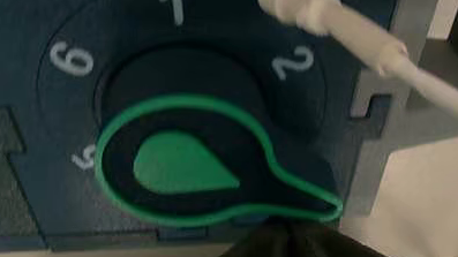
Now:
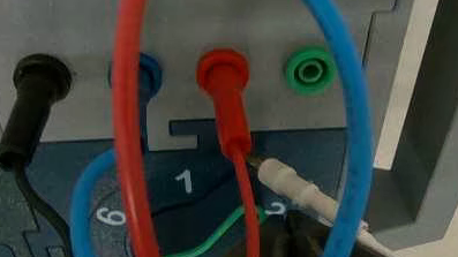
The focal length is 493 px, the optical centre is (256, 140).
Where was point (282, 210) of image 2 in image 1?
[305, 60]
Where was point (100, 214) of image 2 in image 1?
[56, 55]
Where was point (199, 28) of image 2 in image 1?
out of view
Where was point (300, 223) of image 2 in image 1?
on the gripper
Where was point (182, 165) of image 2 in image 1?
out of view
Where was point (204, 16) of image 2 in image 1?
out of view
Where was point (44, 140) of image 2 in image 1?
out of view
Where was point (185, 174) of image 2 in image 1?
out of view
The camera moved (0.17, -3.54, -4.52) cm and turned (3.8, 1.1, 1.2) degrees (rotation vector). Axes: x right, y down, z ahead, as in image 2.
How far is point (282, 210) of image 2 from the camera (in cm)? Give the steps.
Match in image 1: (305, 60)
Lens distortion: small
Corrected for the turn = (305, 60) rotated by (-3.8, -1.1, -1.2) degrees = (294, 92)
Parallax in y = 92 - 210 = -118 px
Pixels from centre = 92 - 140 = -48 px
Depth = (focal length * move down - pixels from centre * move ahead) / parallax = (493 * (-3.54) - (-48) * (-4.52)) / (-118) = (-1745.22 - 216.96) / (-118) = -1962.18 / (-118) = 16.6 cm
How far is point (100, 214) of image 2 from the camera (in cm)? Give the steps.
Match in image 1: (56, 55)
Lens distortion: small
Corrected for the turn = (56, 55) rotated by (-3.8, -1.1, -1.2) degrees = (45, 92)
Parallax in y = 92 - 214 = -122 px
Pixels from centre = 92 - 140 = -48 px
Depth = (focal length * move down - pixels from centre * move ahead) / parallax = (493 * (-3.54) - (-48) * (-4.52)) / (-122) = (-1745.22 - 216.96) / (-122) = -1962.18 / (-122) = 16.1 cm
